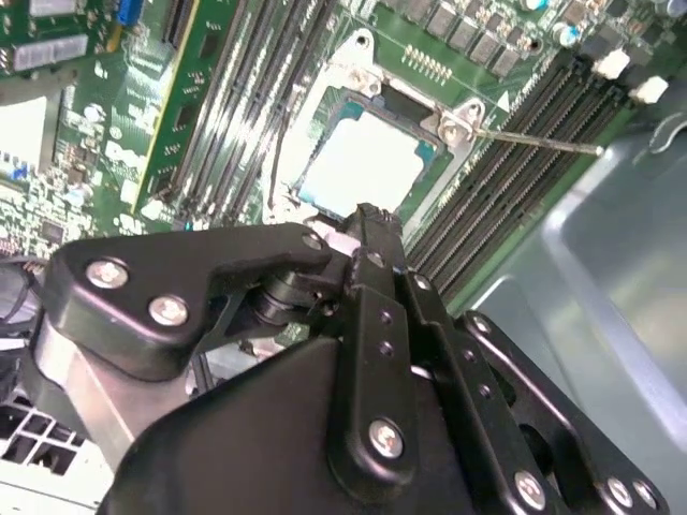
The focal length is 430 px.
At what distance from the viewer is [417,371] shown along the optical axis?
3.70 inches

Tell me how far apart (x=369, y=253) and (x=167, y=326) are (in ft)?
0.23

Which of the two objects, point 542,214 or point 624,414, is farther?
point 542,214

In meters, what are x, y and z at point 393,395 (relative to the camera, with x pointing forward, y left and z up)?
(0.071, -0.009, -0.023)

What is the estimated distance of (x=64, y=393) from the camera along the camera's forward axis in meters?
0.07

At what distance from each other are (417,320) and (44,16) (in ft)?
0.46

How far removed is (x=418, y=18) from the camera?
0.16 meters

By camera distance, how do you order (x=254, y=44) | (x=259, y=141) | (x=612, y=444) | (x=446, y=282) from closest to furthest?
(x=612, y=444)
(x=254, y=44)
(x=259, y=141)
(x=446, y=282)

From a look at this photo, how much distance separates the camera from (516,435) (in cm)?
7.7

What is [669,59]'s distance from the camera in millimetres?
171

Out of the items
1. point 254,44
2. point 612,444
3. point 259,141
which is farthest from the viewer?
point 259,141

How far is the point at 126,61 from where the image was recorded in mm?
179

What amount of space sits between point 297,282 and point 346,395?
1.66 inches

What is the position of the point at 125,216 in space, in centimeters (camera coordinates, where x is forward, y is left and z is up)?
(22.2, 11.3, 2.1)

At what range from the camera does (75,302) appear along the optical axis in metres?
0.06

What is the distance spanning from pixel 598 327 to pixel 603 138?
0.09 m

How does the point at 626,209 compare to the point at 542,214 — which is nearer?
the point at 626,209

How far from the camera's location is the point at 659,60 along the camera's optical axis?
17.1 cm

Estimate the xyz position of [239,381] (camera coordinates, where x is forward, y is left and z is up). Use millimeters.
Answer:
(68, 16, -20)

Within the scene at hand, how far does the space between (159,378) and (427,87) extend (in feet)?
0.52

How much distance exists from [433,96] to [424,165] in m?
0.03

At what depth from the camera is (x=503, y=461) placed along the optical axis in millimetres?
69

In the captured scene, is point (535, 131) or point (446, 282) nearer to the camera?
point (535, 131)
